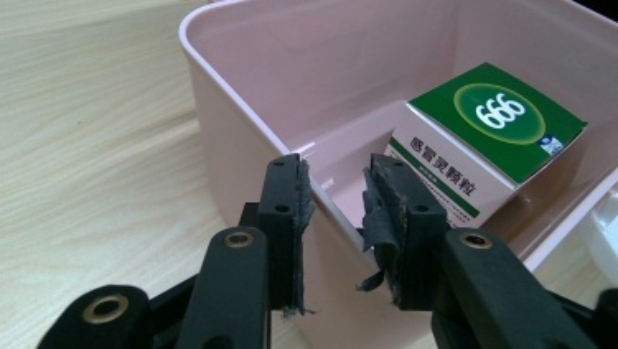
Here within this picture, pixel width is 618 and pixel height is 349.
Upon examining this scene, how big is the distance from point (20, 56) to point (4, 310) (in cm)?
23.4

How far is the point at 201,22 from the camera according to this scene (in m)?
0.161

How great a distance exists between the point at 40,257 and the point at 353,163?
0.210 m

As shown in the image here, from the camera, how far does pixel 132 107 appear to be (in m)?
0.289

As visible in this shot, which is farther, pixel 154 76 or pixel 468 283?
pixel 154 76

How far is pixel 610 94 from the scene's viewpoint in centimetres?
21.4

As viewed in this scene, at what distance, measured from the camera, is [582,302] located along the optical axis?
23.2 cm

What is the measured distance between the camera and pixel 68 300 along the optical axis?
195 mm

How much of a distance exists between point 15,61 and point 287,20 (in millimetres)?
269

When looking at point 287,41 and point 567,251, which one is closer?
point 287,41

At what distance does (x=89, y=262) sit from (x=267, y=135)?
6.72 inches

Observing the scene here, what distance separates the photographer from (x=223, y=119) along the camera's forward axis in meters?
0.141

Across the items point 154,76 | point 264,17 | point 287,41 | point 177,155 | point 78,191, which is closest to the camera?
point 264,17

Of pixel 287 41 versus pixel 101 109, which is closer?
pixel 287 41

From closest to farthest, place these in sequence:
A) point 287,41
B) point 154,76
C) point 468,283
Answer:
point 468,283 < point 287,41 < point 154,76

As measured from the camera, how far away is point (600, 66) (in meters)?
0.213

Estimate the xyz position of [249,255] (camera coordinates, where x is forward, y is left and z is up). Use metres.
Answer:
(0.065, 0.011, -0.015)

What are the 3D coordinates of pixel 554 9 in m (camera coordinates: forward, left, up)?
(0.218, -0.151, 0.102)

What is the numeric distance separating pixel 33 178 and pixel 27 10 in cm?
22.7

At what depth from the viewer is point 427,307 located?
0.261 ft

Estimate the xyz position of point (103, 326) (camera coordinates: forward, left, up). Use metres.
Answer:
(0.054, 0.031, -0.023)

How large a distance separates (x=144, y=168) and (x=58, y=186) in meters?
0.054

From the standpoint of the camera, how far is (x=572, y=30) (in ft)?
0.707
